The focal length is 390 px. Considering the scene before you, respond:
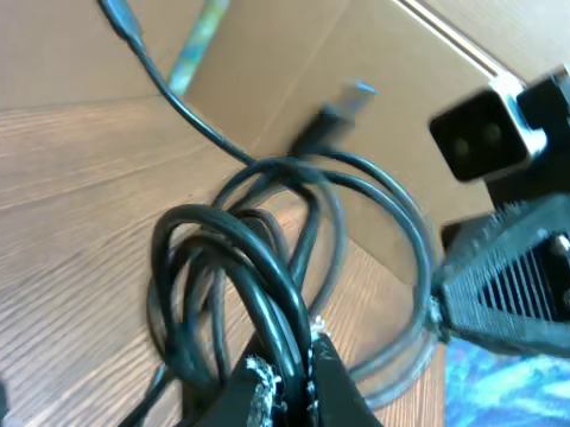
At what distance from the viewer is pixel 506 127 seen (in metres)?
0.173

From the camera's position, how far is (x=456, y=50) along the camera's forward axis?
669 mm

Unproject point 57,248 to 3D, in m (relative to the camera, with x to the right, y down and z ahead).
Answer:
(-0.259, 0.040, 0.446)

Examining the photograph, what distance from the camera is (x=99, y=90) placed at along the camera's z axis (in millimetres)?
681

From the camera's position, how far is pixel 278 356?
80 mm

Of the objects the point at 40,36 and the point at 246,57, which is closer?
the point at 40,36

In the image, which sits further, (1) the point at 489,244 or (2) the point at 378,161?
(2) the point at 378,161

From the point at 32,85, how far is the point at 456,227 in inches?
24.23

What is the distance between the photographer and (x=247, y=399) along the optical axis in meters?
0.062

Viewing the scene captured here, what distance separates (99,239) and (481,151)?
450 millimetres

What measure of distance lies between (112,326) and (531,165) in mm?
408

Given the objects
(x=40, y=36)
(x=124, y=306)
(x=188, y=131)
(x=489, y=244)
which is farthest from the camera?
(x=188, y=131)

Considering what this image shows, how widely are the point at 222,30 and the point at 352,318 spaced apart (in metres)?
0.639

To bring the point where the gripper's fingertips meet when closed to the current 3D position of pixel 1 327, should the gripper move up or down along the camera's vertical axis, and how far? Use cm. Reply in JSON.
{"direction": "down", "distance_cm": 7.1}

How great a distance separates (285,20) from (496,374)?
35.36 inches

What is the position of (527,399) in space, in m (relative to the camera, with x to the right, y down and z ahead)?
(0.552, 0.423, 0.848)

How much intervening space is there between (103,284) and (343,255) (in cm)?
47.4

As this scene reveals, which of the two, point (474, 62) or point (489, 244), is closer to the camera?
point (489, 244)

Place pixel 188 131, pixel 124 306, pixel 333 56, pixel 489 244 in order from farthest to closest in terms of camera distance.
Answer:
pixel 188 131 > pixel 333 56 > pixel 124 306 > pixel 489 244

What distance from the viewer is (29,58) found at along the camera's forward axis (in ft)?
1.747

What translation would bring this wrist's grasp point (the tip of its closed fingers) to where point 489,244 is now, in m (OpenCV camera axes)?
(0.075, -0.022, 0.047)

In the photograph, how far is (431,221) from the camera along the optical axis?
785 millimetres

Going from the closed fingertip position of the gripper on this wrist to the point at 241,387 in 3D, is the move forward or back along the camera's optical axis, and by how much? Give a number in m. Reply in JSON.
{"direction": "back", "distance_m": 0.030}

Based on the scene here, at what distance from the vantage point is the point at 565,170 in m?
0.176

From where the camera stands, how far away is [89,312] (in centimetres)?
41.2

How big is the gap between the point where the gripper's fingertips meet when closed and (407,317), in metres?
0.721

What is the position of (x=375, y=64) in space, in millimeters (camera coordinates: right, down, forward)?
(173, -283, 727)
